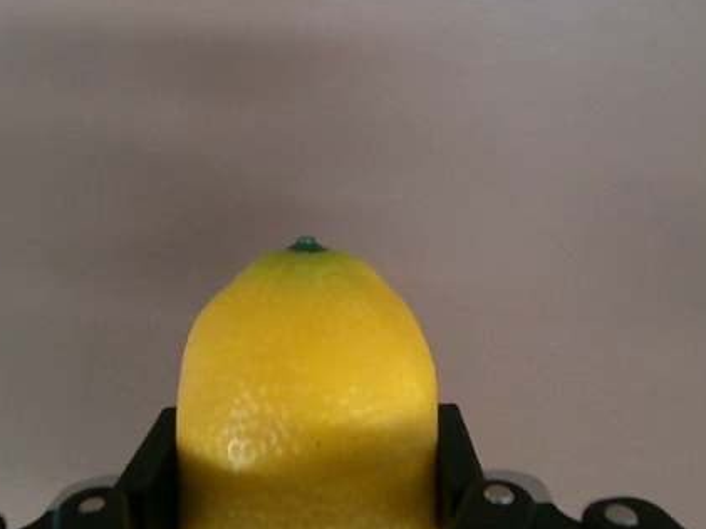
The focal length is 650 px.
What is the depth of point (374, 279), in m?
0.16
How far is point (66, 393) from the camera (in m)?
0.41
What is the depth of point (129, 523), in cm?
11.0
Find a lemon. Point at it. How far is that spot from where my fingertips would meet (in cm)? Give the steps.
Where the fingertips would meet: pixel (310, 434), depth ≈ 16.4 cm
Lemon: pixel (309, 388), depth ≈ 12.7 cm
Forward = object depth - fingertip depth = 12.7 - 16.4 = -3.7 cm
Right of the fingertips ≈ 0.2 cm
Down from the fingertips ≈ -2.2 cm
Distance = sqrt(forward^2 + right^2 + down^2) = sqrt((-3.7)^2 + 0.2^2 + (-2.2)^2) = 4.3 cm
